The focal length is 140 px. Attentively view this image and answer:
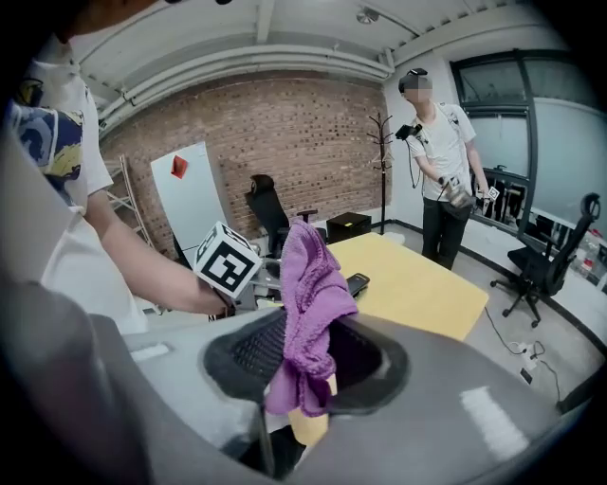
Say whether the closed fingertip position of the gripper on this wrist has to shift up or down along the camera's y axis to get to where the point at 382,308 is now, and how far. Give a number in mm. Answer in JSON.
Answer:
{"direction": "down", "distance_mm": 130}

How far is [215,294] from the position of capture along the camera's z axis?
184 millimetres

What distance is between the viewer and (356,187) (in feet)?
6.800

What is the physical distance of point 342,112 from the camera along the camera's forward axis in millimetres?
1578

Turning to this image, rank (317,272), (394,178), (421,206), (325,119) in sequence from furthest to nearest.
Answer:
(394,178) → (421,206) → (325,119) → (317,272)

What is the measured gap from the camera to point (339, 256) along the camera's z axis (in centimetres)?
60.3

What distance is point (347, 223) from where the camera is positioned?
5.042 feet

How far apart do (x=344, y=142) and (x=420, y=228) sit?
70.42 inches

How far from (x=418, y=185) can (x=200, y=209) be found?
9.118 ft

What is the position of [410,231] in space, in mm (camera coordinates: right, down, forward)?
(1746, -144, 2102)

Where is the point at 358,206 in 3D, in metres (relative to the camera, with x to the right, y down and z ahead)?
(0.856, -0.555, 2.215)

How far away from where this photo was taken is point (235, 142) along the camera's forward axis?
139.7cm

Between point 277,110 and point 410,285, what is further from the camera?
point 277,110

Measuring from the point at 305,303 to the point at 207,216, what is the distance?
1326 millimetres

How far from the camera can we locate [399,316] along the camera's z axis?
11.85 inches

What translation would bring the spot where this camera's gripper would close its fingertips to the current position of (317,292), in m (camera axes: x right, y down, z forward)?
(0.015, -0.013, -0.001)

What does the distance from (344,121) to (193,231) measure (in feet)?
7.479

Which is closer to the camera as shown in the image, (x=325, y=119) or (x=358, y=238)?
(x=358, y=238)

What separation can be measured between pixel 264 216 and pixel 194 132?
4.585 feet

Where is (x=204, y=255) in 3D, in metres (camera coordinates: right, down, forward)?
(-0.122, 0.018, 0.151)

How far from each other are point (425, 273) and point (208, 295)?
60.8cm

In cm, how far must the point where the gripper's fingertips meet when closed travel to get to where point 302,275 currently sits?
2.6

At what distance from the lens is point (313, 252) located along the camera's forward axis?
117 millimetres

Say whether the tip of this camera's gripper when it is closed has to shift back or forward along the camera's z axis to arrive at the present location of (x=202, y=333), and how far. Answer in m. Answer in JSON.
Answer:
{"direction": "back", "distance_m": 0.051}

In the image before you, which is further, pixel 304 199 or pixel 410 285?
pixel 304 199

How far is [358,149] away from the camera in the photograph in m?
1.847

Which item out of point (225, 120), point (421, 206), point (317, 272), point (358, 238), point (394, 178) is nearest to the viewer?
point (317, 272)
